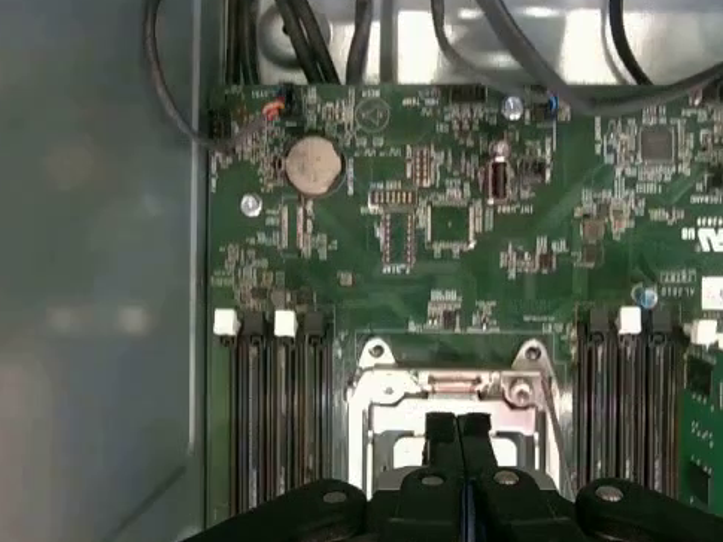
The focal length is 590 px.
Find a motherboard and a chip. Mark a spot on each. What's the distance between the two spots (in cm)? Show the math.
Motherboard: at (658, 286), depth ≈ 21.0 cm
Chip: at (658, 136), depth ≈ 21.1 cm
Difference across the image ≈ 5.4 cm
Depth difference = 21.1 − 21.0 = 0.1 cm
Total distance = √(difference across the image² + depth difference²) = √(5.4² + 0.1²) = 5.4 cm
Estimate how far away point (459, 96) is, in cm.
21.1
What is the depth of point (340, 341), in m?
0.213
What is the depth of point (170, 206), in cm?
19.3
